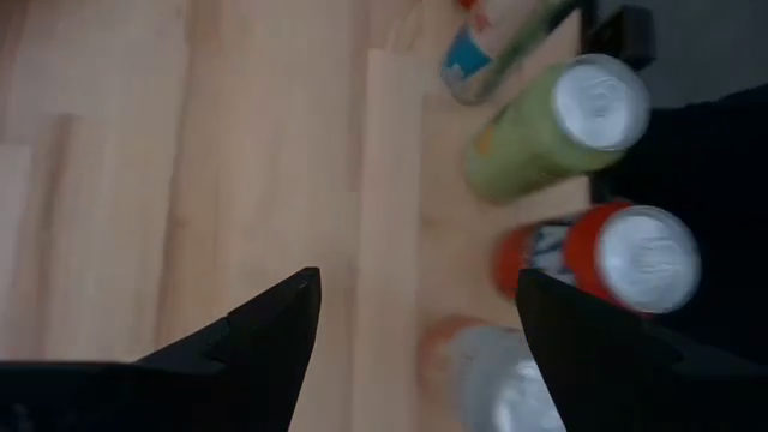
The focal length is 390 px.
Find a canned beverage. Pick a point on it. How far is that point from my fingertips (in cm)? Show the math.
Where the fingertips would meet: at (423, 287), depth ≈ 11.0 cm
Canned beverage: at (564, 131), depth ≈ 20.3 cm
Ahead = object depth - fingertip depth = 20.3 - 11.0 = 9.3 cm
Right of the fingertips ≈ 8.3 cm
Down from the fingertips ≈ -6.5 cm
Total distance = √(ahead² + right² + down²) = √(9.3² + 8.3² + (-6.5)²) = 14.1 cm
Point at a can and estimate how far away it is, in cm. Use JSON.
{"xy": [481, 377], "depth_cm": 18.1}
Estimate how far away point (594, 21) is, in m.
0.34
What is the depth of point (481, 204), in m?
0.32
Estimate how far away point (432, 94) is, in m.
0.32
